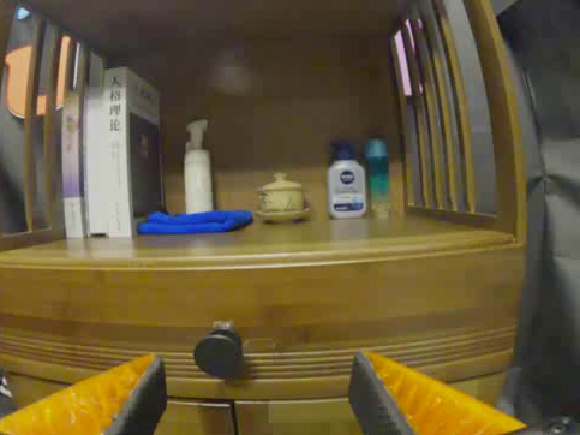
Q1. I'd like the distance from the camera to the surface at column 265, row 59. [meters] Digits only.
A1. 0.638

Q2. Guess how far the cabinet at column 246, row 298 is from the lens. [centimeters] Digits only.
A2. 30.3

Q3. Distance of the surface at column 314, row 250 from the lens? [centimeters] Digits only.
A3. 32.9

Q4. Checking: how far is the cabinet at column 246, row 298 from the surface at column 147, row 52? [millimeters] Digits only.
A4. 578

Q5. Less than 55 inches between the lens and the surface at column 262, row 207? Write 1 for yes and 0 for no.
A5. 1

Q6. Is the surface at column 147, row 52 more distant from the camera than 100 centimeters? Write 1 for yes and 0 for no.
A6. 0

